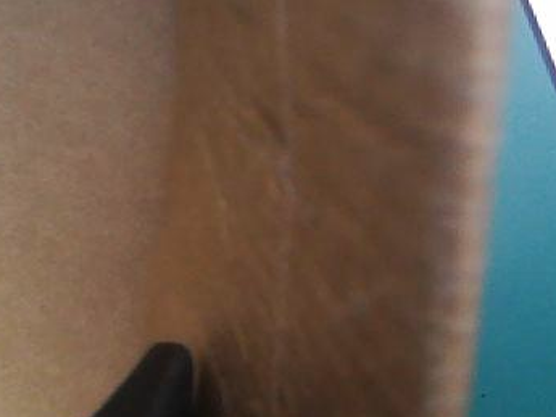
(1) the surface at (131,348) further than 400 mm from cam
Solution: No.
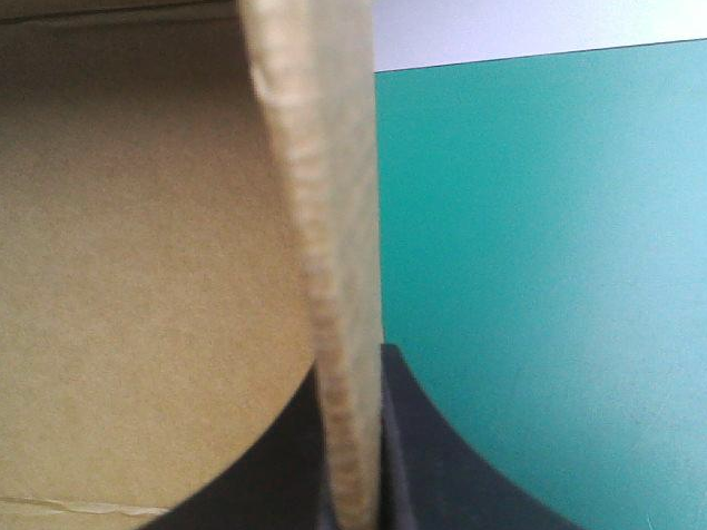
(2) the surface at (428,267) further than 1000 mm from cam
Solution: No.
